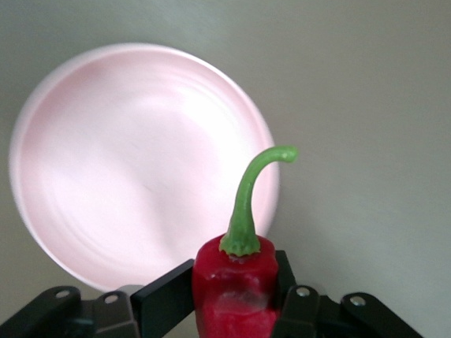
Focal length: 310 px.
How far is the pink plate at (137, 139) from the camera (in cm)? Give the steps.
True size ≈ 19.3 cm
Edges: (34, 237), (229, 78)
Apparent size = √((229 - 34)² + (237 - 78)²) = 252 px
Depth = focal length × true size / apparent size = 310 × 19.3 / 252 = 23.7 cm
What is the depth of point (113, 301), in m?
0.109
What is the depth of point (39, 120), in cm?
22.6
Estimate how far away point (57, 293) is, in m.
0.107
